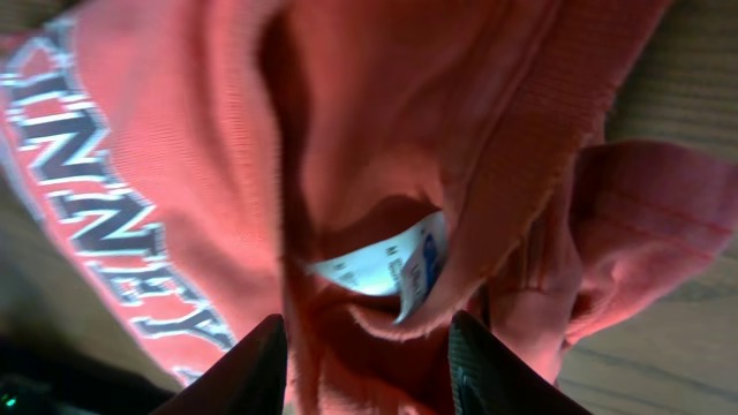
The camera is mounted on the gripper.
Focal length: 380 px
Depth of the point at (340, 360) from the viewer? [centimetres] Somewhere near 11.4 cm.
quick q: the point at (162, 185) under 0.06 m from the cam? no
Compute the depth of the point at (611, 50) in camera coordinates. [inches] Around 2.8 in.
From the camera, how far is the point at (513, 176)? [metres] Its depth is about 0.081 m.
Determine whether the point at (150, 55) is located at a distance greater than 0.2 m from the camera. no
